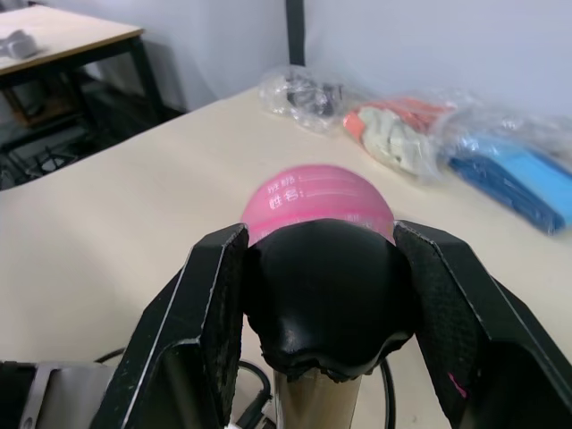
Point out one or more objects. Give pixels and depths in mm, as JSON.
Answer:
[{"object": "black handle", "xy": [329, 303], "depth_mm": 73}]

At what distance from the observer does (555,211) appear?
18.94 inches

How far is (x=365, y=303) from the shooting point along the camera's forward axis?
0.243ft

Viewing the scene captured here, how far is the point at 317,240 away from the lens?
8.6 centimetres

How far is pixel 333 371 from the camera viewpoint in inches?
2.69

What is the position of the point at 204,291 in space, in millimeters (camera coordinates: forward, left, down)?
(64, 15, 15)

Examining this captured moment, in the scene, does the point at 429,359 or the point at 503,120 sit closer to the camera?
the point at 429,359

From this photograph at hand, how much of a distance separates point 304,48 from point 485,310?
109.3 centimetres

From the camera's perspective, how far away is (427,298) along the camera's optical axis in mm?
75

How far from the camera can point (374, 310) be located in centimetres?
7.4

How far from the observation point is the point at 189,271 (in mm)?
69

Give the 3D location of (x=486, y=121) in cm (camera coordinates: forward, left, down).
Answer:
(61.1, -35.8, -16.1)

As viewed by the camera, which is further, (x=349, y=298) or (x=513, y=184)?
(x=513, y=184)

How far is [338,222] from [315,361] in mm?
38

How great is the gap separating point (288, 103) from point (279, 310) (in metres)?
0.764

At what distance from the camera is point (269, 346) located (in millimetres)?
73

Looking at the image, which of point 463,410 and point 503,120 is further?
point 503,120

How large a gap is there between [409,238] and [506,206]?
55.1 centimetres
